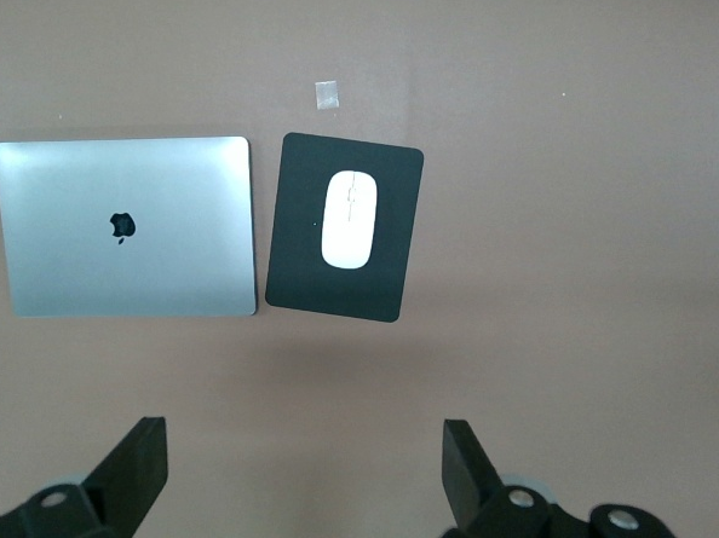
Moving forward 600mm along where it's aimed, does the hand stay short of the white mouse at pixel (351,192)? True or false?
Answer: false
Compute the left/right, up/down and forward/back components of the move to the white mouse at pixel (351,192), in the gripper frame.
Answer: The fingertips will meet the white mouse at pixel (351,192) after a gripper-frame move of 2.8cm to the right, 9.8cm up and 38.8cm forward.
